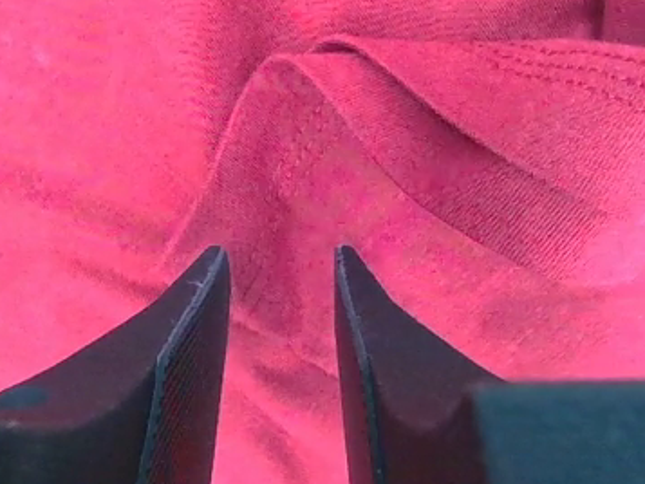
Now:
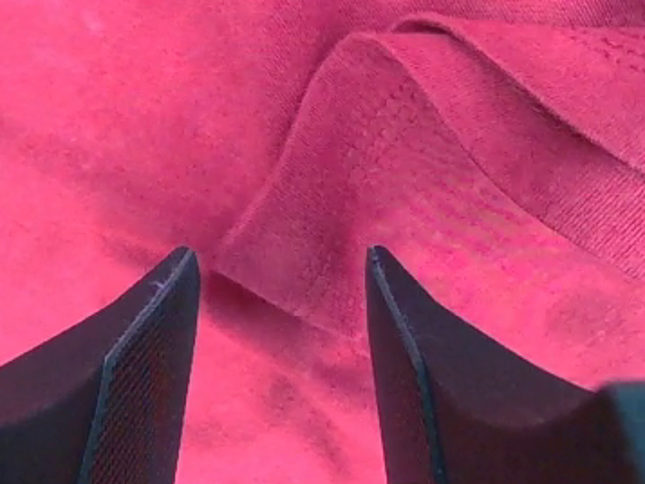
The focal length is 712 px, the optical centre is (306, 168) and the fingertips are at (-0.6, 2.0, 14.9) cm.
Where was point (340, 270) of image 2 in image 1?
[274, 276]
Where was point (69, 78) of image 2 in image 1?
[22, 106]
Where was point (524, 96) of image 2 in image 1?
[422, 105]
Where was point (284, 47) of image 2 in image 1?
[211, 71]
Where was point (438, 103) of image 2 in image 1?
[346, 115]
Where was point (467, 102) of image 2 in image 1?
[373, 112]
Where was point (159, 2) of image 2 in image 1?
[99, 35]
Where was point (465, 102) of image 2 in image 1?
[371, 112]
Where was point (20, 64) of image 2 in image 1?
out of view
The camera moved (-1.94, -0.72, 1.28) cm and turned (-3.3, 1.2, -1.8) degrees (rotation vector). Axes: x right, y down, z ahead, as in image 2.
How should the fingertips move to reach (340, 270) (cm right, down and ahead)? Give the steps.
Same point in image 1: (274, 276)
Lens distortion: small
Corrected for the turn = (274, 276) rotated by (3.3, -1.2, 1.8) degrees = (257, 233)
Shift in x = 257 - 340 = -83 px
Pixels from centre = 257 - 306 = -49 px
Depth = (focal length * move right - pixels from centre * move ahead) / shift = (712 * (-1.94) - (-49) * 1.28) / (-83) = (-1381.28 - (-62.72)) / (-83) = -1318.56 / (-83) = 15.9 cm
Right of the camera = (x - centre x) * depth / focal length = (340 - 306) * 15.9 / 712 = 0.8 cm
Down from the camera = (y - centre y) * depth / focal length = (270 - 168) * 15.9 / 712 = 2.3 cm
From the fingertips = (right, down, depth) - fingertips = (0.8, 2.3, 15.9) - (-0.6, 2.0, 14.9) = (1.4, 0.3, 1.0) cm
Between the fingers? yes
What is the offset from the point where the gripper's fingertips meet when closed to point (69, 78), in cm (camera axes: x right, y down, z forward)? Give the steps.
Same point in image 1: (22, 106)
Lens distortion: small
Corrected for the turn = (22, 106) rotated by (3.3, -1.2, 1.8) degrees = (5, 54)
Shift in x = 5 - 69 = -64 px
Pixels from centre = 5 - 306 = -301 px
Depth = (focal length * move right - pixels from centre * move ahead) / shift = (712 * (-1.94) - (-301) * 1.28) / (-64) = (-1381.28 - (-385.28)) / (-64) = -996 / (-64) = 15.6 cm
Right of the camera = (x - centre x) * depth / focal length = (69 - 306) * 15.6 / 712 = -5.2 cm
Down from the camera = (y - centre y) * depth / focal length = (78 - 168) * 15.6 / 712 = -2.0 cm
From the fingertips = (right, down, depth) - fingertips = (-5.2, -2.0, 15.6) - (-0.6, 2.0, 14.9) = (-4.6, -4.0, 0.7) cm
Between the fingers? no
